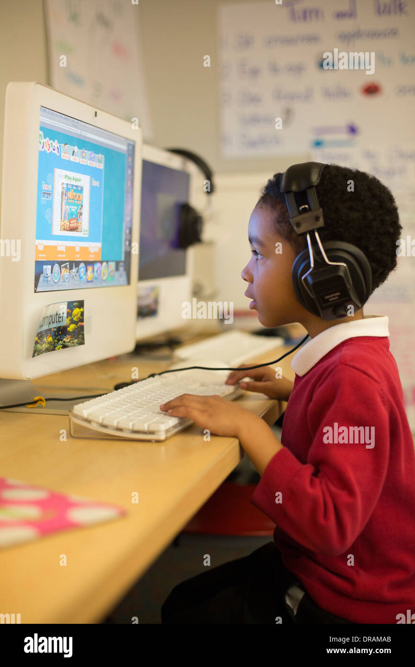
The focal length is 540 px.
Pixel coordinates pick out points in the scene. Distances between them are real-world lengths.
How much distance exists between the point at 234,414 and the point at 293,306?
19cm

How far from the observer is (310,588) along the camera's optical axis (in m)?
0.68

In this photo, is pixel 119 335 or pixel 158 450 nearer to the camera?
pixel 158 450

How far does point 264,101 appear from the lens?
6.64 ft

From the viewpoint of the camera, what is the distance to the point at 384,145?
198 centimetres

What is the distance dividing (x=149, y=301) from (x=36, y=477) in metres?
0.83

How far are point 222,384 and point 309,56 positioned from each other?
5.15 feet

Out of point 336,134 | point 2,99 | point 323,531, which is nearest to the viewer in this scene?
point 323,531

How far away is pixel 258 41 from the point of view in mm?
1994

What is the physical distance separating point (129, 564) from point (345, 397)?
0.31 metres

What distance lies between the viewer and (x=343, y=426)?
0.60 m

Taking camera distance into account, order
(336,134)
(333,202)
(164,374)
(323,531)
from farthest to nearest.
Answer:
(336,134) > (164,374) > (333,202) > (323,531)

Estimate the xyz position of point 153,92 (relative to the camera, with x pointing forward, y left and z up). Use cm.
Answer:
(208, 21, 93)

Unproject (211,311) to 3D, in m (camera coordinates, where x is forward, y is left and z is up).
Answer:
(1.84, -0.01, 0.08)

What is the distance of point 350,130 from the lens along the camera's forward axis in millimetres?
1996

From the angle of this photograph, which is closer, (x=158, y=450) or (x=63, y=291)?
(x=158, y=450)

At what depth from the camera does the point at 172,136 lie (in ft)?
6.88

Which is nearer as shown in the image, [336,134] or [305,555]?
[305,555]

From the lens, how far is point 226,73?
79.9 inches

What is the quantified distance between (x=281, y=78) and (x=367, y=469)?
1786 mm

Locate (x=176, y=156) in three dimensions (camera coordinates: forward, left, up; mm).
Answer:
(1472, 86, 483)

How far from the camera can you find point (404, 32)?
1935 millimetres

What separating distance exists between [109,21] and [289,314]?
1.46 meters
